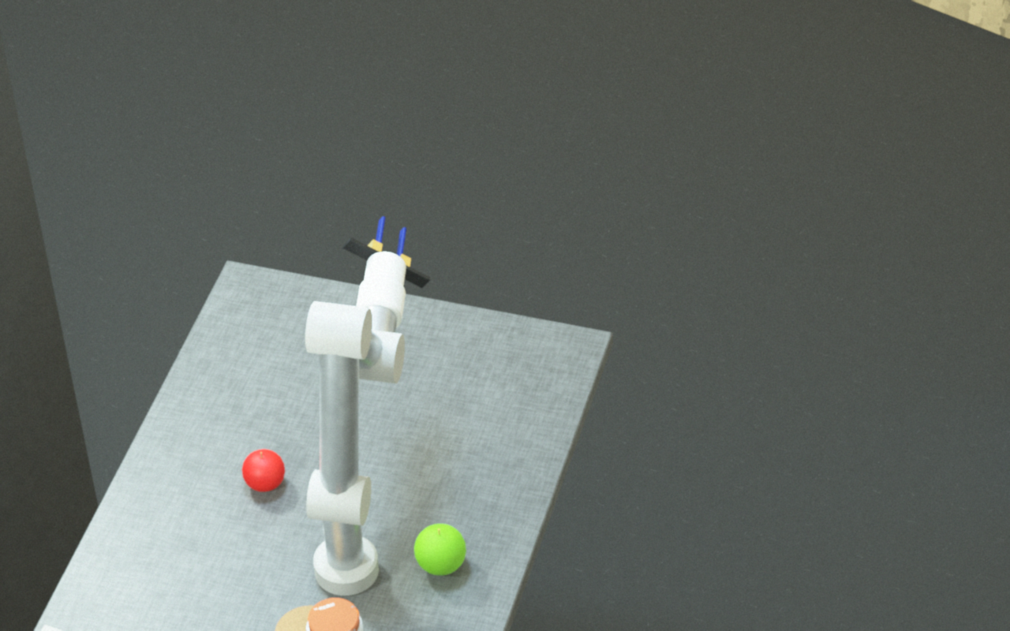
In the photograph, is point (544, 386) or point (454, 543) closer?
point (454, 543)

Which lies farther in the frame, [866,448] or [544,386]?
[866,448]

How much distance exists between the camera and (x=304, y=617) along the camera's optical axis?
11.969 ft

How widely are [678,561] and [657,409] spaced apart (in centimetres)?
37.7

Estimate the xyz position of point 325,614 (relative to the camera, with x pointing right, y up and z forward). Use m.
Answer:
(-0.243, -0.404, 3.498)

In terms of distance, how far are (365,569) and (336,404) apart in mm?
299

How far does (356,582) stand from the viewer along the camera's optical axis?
3.659m

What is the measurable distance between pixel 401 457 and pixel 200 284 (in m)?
1.477

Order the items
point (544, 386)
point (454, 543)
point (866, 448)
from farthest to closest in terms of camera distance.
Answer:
1. point (866, 448)
2. point (544, 386)
3. point (454, 543)

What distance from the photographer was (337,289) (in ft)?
13.526

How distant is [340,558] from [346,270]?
1.674 meters

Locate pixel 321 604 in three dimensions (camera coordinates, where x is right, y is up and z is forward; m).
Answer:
(-0.249, -0.392, 3.510)

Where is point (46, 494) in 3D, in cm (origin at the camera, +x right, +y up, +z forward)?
(-79.7, -31.2, 450.5)

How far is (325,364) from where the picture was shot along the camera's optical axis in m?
3.470

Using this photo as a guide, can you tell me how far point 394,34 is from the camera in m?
5.796

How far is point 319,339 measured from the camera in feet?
11.284

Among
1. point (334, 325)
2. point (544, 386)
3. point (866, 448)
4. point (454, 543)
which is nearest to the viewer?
point (334, 325)

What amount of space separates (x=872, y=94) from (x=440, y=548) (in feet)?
7.524

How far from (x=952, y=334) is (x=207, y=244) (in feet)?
4.987

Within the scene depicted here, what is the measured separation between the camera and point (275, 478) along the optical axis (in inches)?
149.26

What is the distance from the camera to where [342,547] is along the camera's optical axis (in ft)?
11.911

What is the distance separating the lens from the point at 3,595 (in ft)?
14.424

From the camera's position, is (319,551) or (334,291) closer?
(319,551)
